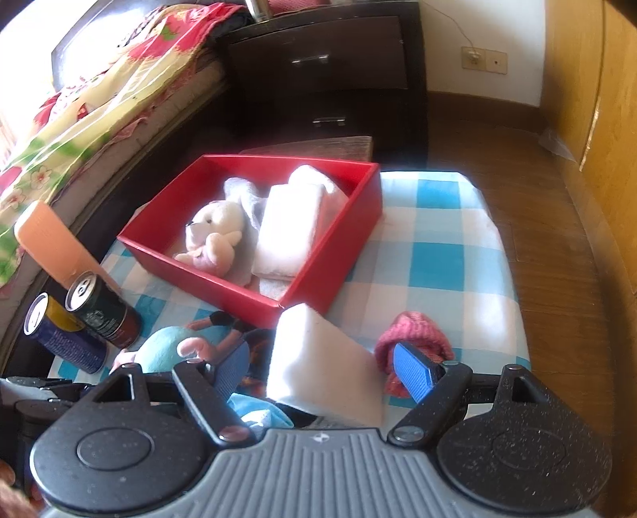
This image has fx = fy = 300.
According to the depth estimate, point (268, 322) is 24.5cm from the camera.
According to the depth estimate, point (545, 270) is 51.5cm from the camera.
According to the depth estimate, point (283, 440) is 5.6cm from the camera.
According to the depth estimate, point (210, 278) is 24.3cm from the camera.
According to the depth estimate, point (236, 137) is 79.2cm from the camera.
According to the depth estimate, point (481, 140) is 82.7cm from the camera.
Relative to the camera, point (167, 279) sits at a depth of 33.8cm.
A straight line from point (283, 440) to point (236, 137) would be 89.7cm long.
